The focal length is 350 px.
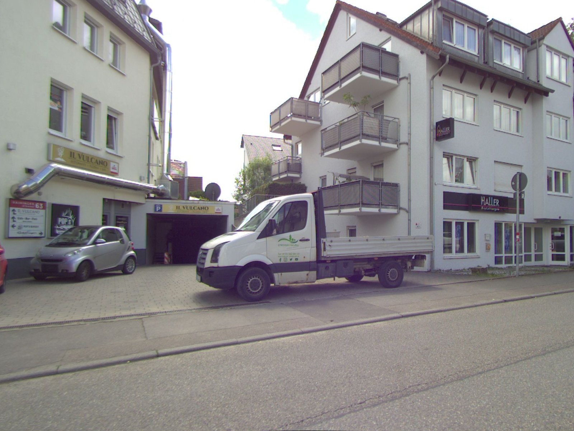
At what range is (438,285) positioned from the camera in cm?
869

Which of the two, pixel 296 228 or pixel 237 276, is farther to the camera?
pixel 296 228

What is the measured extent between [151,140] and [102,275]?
1163cm

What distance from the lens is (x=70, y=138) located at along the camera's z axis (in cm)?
1246

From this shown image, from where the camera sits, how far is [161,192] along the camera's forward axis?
16.9 m

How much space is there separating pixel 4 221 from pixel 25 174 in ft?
4.82

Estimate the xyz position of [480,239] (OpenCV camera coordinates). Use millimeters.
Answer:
(8319, 966, 14631)

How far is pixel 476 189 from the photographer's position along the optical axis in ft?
47.9

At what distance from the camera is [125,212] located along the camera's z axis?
16.1m

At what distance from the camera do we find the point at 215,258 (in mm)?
7247

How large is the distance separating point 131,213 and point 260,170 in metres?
27.5

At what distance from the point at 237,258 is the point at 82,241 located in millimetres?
5644

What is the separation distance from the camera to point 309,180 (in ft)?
70.9

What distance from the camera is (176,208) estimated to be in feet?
54.7

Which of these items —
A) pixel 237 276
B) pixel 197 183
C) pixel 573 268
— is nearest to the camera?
pixel 237 276

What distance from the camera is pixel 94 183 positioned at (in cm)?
1360

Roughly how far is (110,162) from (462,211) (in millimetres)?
14171

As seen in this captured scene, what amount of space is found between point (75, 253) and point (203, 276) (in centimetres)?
469

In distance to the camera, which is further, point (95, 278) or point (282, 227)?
point (95, 278)

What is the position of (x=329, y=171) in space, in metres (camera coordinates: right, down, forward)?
(2.39, -2.33, 19.62)

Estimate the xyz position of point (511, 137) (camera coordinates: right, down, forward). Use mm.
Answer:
(10492, -3529, 15800)

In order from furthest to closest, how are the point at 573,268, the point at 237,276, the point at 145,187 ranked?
the point at 145,187, the point at 573,268, the point at 237,276

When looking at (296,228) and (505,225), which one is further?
(505,225)
